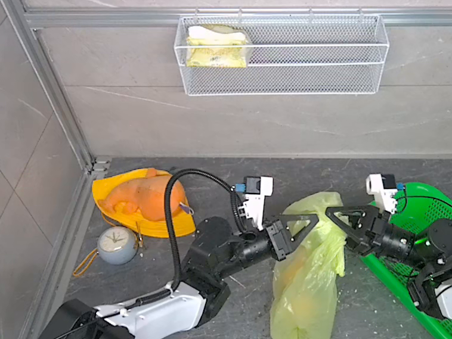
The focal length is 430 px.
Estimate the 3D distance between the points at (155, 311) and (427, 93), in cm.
87.2
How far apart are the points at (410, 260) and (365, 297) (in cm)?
24.9
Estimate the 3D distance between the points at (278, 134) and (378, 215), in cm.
54.4
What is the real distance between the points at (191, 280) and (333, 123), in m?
0.666
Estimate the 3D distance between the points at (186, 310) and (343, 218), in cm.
30.8
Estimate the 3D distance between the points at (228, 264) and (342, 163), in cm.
62.9
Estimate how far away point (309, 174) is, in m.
1.202
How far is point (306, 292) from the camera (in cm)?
73.6
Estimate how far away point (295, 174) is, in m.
1.196
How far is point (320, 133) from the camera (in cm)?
120.5
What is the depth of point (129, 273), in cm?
100.4
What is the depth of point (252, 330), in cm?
91.7
